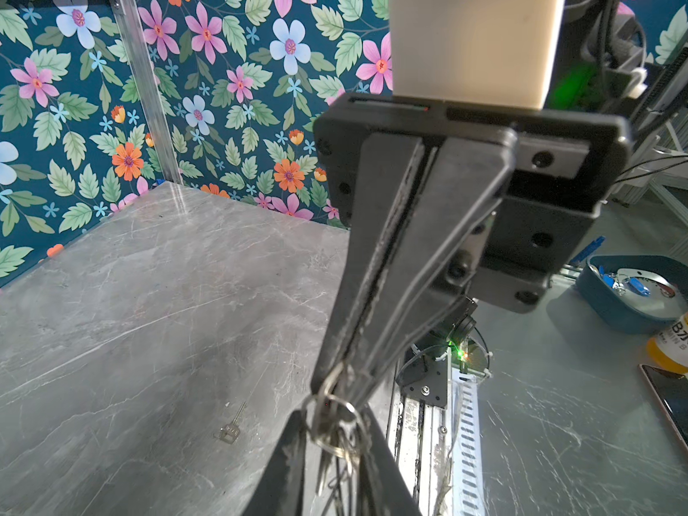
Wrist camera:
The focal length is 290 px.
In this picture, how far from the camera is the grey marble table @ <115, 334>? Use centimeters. About 45.9 cm
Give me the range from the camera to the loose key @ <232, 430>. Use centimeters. About 38.6 cm
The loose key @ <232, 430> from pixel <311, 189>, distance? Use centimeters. About 54.9 cm
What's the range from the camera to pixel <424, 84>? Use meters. About 0.106 m
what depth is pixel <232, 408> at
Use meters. About 0.406 m
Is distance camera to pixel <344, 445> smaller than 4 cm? No
